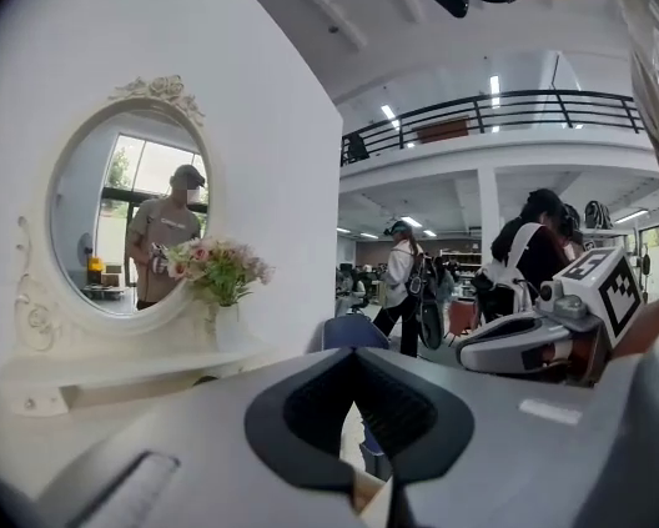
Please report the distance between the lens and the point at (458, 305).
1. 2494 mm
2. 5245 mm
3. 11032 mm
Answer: 1
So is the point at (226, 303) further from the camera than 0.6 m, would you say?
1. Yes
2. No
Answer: 2
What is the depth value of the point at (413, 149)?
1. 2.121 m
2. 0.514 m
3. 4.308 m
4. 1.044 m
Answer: 1
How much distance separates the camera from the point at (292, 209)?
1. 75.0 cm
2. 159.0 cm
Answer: 1
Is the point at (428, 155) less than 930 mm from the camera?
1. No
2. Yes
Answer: 1
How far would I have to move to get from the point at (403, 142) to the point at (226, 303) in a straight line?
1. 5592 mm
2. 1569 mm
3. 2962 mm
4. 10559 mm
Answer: 3
